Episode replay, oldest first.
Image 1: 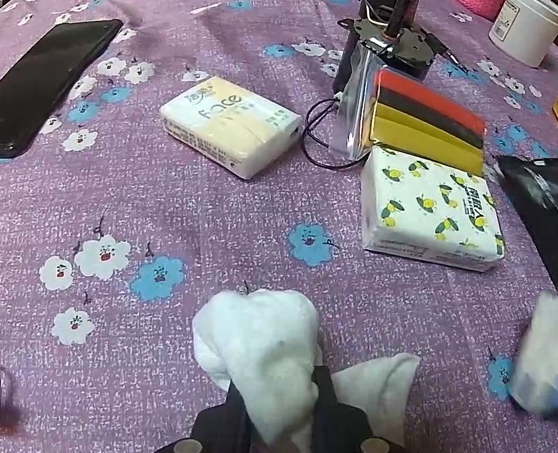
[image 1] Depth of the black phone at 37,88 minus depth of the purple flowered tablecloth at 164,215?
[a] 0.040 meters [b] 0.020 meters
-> a
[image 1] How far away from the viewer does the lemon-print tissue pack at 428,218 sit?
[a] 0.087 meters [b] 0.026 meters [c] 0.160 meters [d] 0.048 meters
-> c
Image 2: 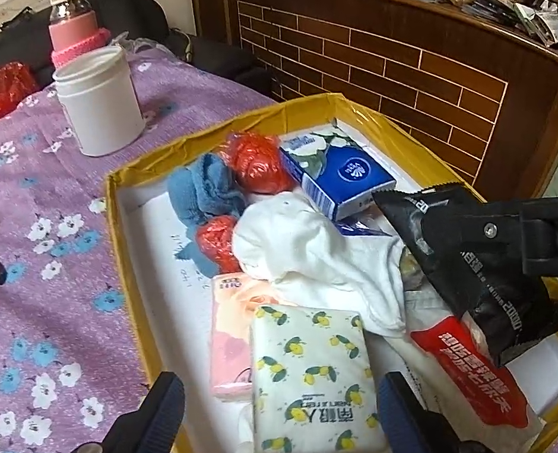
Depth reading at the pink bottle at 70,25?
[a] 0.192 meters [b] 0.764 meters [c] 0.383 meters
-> c
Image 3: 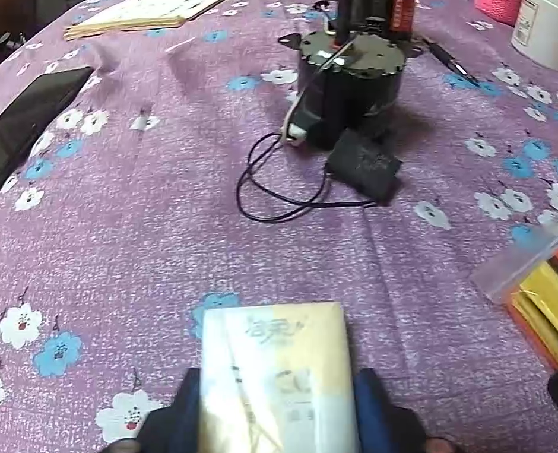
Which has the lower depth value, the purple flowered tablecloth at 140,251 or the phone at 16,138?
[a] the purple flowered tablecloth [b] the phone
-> a
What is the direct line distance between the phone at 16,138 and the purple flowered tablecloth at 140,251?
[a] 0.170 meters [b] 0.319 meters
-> a
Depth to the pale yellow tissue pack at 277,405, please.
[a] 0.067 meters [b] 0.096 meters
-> b
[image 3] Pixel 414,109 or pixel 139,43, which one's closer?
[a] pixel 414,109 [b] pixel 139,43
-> a
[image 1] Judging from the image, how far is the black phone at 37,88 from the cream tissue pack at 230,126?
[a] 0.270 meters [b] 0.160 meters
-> b
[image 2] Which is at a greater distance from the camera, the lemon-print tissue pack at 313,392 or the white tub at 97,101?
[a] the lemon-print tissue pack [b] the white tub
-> b
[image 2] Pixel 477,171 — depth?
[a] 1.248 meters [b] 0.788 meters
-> b
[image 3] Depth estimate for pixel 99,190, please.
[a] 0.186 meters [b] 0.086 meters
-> a
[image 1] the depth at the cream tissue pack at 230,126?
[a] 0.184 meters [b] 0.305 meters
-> a
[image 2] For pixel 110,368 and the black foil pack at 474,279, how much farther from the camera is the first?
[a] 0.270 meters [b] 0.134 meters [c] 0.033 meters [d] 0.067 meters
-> c
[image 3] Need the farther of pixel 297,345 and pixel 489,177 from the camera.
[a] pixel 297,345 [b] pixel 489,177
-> b
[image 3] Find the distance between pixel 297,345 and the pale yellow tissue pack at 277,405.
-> 0.020 meters.
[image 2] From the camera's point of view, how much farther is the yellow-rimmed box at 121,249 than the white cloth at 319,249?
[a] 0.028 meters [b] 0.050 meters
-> b
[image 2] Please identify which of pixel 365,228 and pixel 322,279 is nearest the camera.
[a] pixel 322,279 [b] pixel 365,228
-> a
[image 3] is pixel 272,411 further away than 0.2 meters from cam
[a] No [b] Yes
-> a
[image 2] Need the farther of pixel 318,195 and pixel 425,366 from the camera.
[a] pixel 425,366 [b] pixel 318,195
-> b
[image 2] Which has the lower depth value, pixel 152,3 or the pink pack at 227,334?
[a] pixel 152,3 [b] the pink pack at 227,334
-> b
